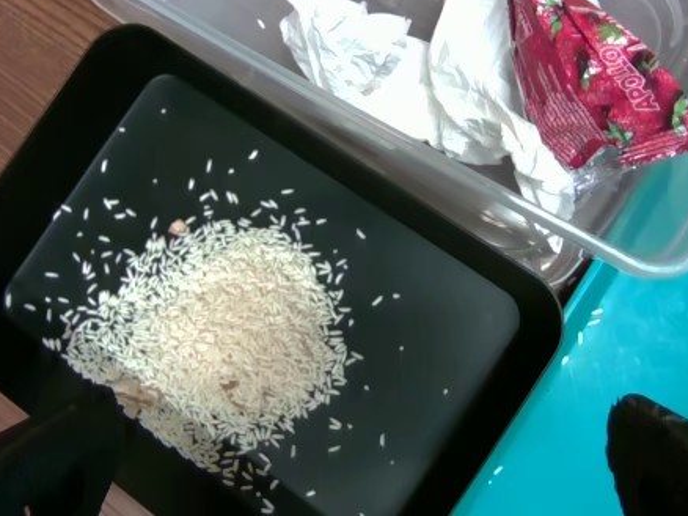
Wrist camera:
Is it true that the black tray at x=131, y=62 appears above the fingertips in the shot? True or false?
true
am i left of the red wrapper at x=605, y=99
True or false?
true
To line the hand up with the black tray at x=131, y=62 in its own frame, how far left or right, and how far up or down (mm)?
129 millimetres to the left and 34 millimetres up
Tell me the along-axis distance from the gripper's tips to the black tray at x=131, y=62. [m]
roughly 0.217 metres
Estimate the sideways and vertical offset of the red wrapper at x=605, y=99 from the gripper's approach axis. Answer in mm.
98 millimetres to the right and 29 millimetres up
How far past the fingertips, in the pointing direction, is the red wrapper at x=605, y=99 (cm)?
roughly 14.1 centimetres
